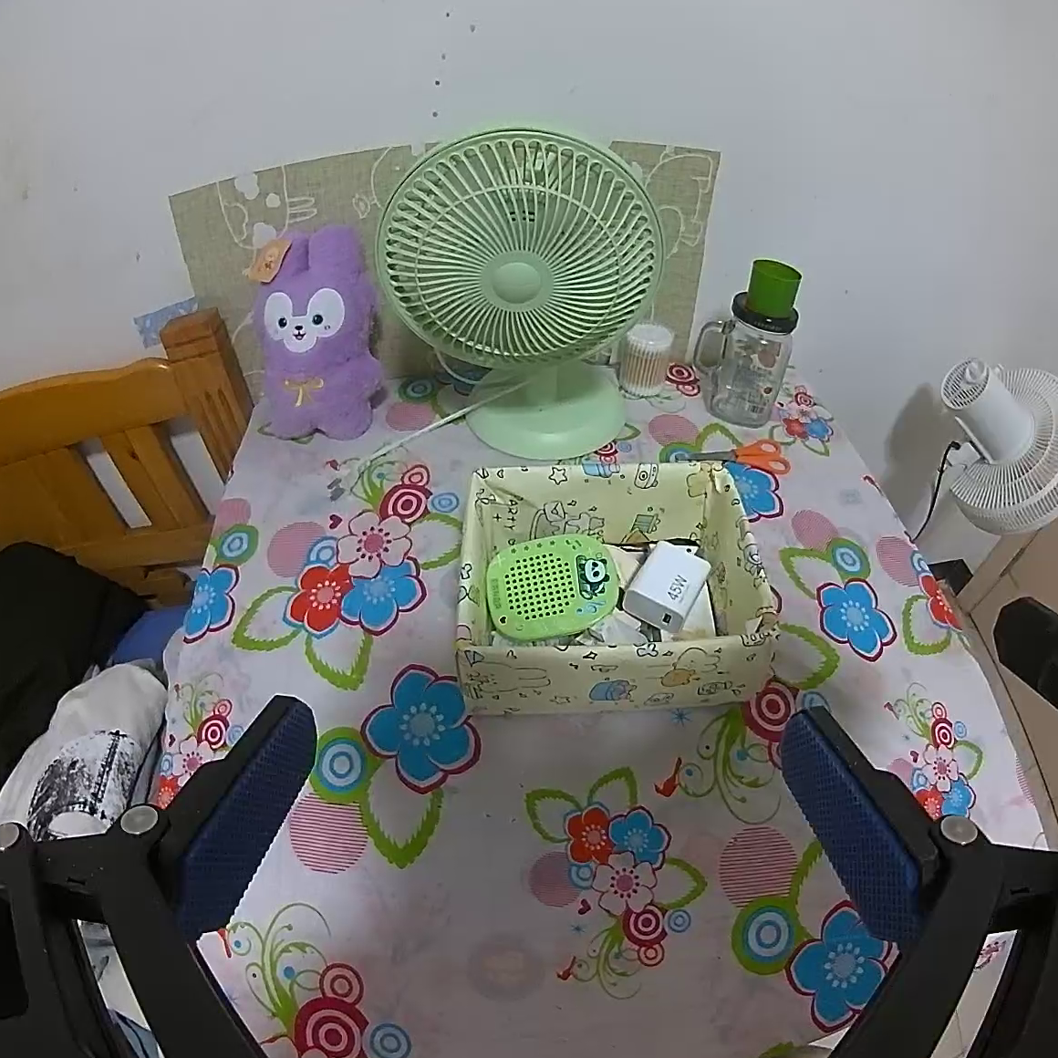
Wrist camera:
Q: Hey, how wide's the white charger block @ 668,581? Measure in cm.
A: 4.8 centimetres.
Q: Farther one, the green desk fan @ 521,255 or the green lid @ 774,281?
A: The green lid.
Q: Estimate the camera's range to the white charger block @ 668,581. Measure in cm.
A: 40.1 centimetres.
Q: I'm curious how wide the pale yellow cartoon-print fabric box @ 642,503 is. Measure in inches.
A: 7.9 inches.
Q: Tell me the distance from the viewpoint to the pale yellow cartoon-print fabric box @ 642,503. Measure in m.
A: 0.435 metres.
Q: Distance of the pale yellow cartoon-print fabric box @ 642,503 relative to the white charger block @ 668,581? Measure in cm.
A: 6.9 centimetres.
